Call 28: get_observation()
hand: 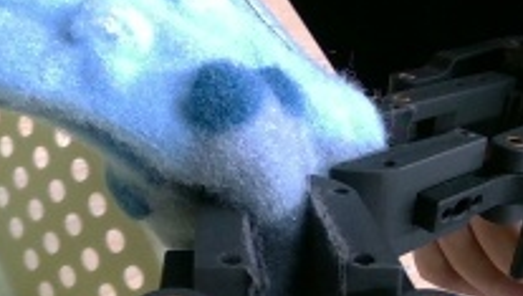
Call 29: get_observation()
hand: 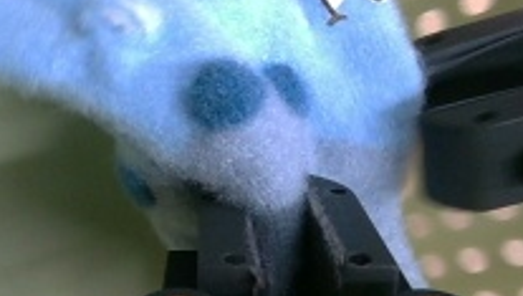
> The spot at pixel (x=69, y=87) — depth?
8.3 centimetres from the camera.
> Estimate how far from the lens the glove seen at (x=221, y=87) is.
The depth is 8.4 centimetres.
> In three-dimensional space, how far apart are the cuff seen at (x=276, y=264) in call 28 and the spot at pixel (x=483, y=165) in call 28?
That's roughly 6.9 centimetres.
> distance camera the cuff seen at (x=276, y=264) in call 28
Approximately 9.5 centimetres.
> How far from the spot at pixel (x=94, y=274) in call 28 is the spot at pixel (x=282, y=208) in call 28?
Best guess: 12.8 centimetres.
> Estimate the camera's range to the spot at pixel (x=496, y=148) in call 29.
The spot at pixel (x=496, y=148) in call 29 sits about 10.4 centimetres away.
